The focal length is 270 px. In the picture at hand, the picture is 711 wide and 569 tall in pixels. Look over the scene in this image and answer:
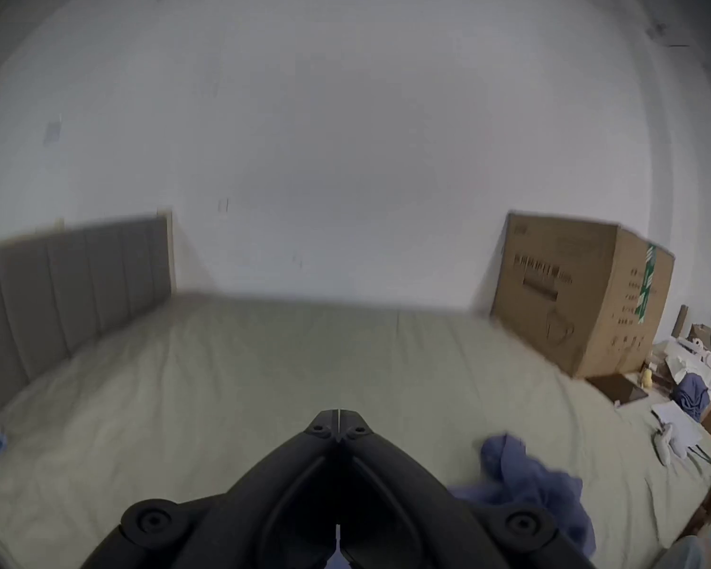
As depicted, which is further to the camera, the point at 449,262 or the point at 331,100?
the point at 449,262

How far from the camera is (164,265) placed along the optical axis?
0.97 metres

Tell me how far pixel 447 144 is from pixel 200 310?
1.19 m

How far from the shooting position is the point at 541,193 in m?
1.08

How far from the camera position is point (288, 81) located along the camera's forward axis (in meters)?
0.90

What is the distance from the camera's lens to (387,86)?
0.93 meters

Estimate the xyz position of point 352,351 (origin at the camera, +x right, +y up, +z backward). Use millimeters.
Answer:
(-6, -184, -729)

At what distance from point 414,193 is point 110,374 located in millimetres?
1191

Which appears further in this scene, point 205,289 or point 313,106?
point 205,289

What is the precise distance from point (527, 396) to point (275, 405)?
603mm

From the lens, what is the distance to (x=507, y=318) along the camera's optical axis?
3.534 ft

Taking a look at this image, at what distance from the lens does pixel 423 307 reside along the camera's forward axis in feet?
3.82

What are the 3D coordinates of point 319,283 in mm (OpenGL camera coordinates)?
(-152, 4, -1138)

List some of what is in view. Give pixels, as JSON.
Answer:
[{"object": "shirt", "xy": [529, 487]}]

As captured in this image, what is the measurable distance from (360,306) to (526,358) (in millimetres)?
666

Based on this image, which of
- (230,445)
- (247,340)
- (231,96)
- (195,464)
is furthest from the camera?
(231,96)

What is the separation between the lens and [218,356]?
61.4 cm

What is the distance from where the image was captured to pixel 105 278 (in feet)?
1.98
